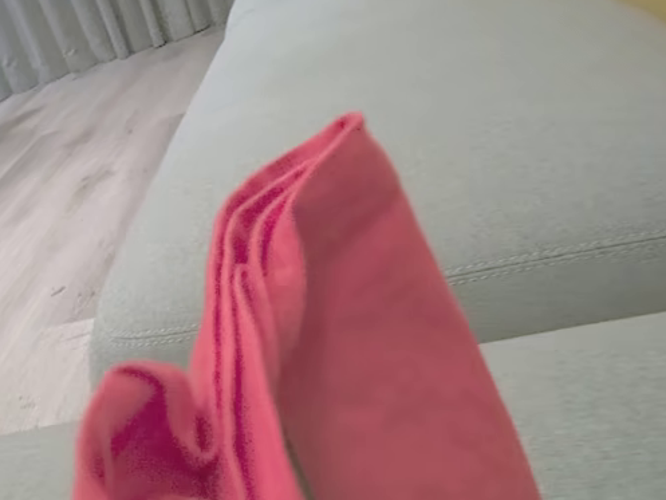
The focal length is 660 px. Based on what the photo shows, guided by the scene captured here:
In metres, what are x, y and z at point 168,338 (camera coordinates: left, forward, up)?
(0.118, 0.466, -0.062)

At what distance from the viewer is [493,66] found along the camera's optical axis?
0.668 meters

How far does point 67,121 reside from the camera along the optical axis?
8.670 ft

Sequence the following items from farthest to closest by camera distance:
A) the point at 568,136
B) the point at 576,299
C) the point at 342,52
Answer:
the point at 342,52 → the point at 568,136 → the point at 576,299

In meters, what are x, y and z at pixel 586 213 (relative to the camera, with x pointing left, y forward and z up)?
(-0.155, 0.456, 0.020)

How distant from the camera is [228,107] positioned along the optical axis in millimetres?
801

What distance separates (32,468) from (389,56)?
0.597 metres

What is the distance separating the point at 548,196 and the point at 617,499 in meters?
0.276

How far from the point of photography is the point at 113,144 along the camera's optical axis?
2.154m

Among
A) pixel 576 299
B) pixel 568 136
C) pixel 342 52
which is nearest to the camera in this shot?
pixel 576 299

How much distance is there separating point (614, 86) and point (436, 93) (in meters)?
0.139

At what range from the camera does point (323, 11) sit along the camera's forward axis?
3.543 ft

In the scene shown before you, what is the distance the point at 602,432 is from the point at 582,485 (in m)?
0.031

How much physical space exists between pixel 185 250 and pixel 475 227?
8.51 inches

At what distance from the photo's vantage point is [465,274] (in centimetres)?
45.0

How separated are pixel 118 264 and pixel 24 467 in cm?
27.2

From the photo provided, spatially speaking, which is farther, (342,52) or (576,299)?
(342,52)

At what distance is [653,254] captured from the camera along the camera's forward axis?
438mm

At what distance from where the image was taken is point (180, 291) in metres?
0.487

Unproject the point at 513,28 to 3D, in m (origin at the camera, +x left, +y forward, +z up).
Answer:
(-0.178, 0.761, 0.219)

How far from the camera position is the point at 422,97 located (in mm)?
636
